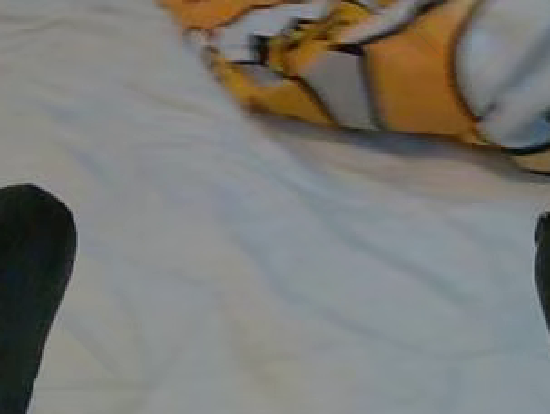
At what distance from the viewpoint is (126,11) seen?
2.064 feet

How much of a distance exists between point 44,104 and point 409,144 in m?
0.255

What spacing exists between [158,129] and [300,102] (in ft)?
0.308

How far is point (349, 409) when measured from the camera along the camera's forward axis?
312 mm

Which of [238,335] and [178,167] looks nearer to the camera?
[238,335]

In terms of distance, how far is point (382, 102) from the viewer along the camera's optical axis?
0.440m

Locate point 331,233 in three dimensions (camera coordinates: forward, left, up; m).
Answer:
(0.391, -0.029, -0.014)

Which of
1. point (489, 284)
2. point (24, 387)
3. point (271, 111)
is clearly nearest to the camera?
point (24, 387)

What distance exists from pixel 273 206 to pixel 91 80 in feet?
0.674

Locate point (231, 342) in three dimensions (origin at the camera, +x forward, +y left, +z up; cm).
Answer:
(34.0, 2.0, -6.1)

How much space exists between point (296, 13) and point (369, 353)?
1.050 ft

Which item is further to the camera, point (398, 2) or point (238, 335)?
point (398, 2)

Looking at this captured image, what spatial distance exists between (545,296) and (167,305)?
27.3cm

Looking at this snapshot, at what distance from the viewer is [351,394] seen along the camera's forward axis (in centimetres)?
31.7

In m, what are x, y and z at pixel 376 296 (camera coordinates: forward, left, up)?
(0.357, -0.048, -0.042)

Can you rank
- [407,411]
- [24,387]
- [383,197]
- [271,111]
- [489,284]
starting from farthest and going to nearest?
1. [271,111]
2. [383,197]
3. [489,284]
4. [407,411]
5. [24,387]

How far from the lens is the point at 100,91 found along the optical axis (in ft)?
1.720

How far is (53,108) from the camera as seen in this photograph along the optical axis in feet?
1.675

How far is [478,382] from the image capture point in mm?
319

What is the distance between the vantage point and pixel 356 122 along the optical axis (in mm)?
456

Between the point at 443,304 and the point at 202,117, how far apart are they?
214 millimetres

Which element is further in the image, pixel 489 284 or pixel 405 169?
pixel 405 169

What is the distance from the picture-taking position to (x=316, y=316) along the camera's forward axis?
34.9 cm
